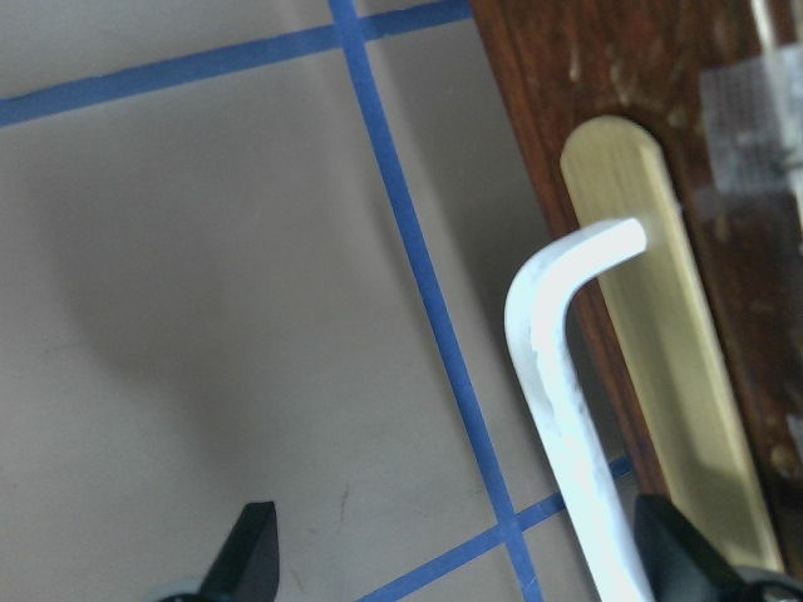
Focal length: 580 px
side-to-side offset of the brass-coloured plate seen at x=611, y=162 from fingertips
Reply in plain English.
The side-to-side move that centers the gripper on the brass-coloured plate seen at x=611, y=162 is 2.9cm to the right.
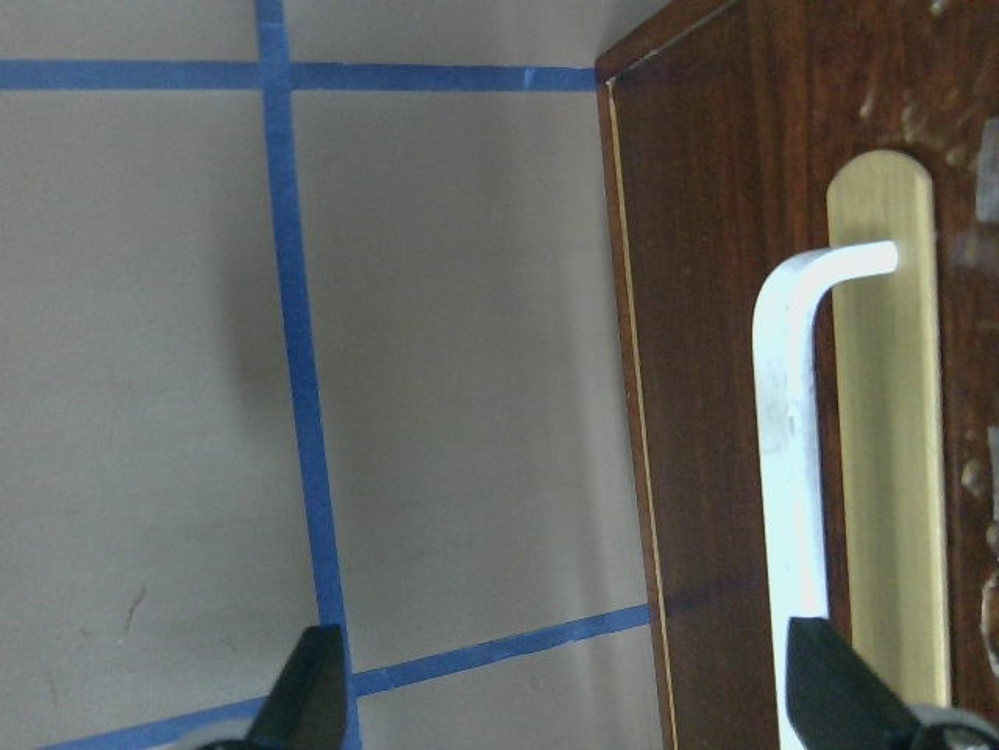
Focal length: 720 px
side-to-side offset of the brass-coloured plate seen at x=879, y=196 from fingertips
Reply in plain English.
The side-to-side move that centers the gripper on the brass-coloured plate seen at x=879, y=196 is 7.5cm to the right.
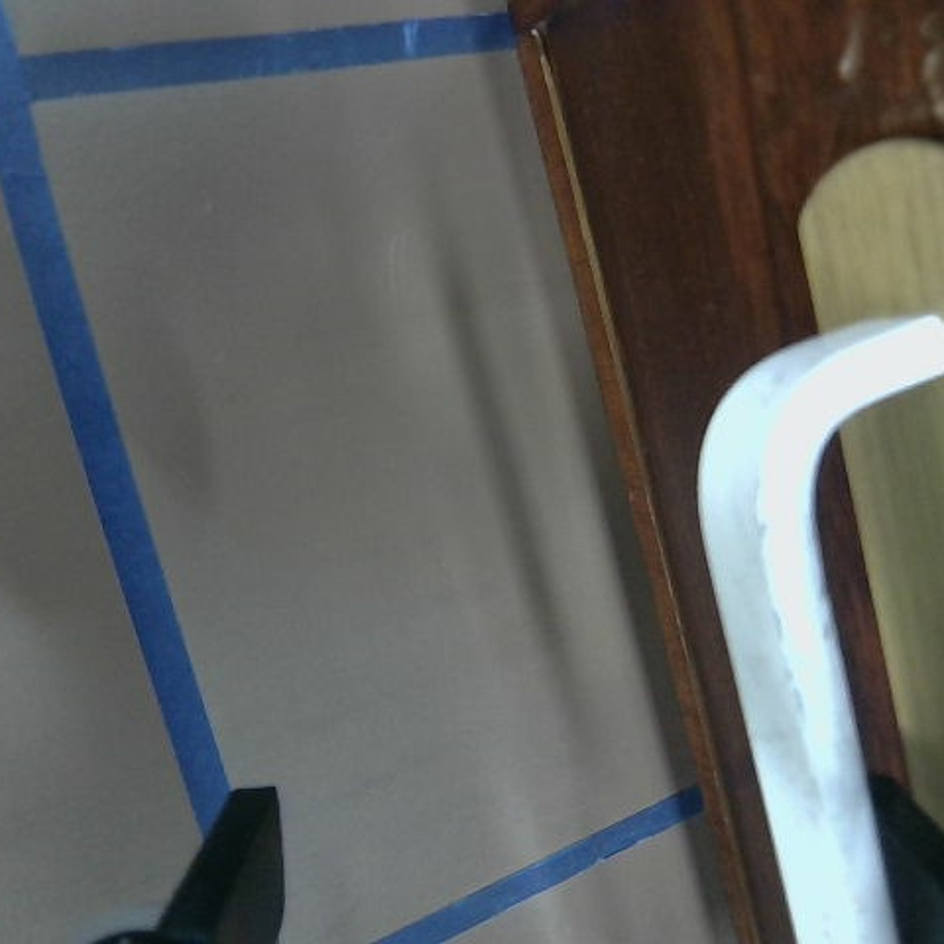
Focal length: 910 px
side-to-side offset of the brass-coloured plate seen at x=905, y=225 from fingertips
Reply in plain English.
The side-to-side move that centers the gripper on the brass-coloured plate seen at x=905, y=225 is 5.3cm to the right.
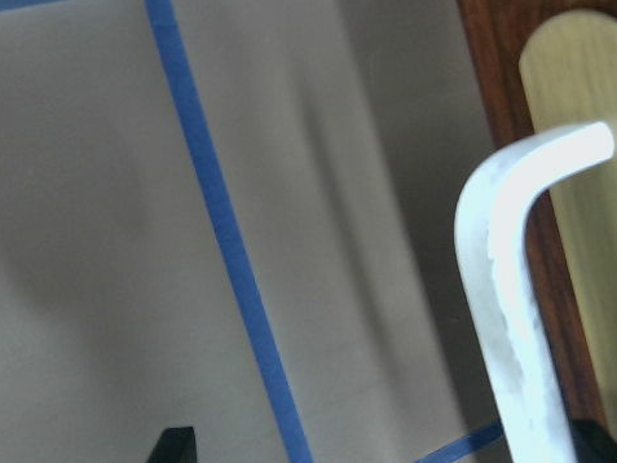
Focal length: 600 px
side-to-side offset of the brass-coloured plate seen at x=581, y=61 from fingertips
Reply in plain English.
The side-to-side move that centers the gripper on the brass-coloured plate seen at x=581, y=61 is 5.0cm to the right.
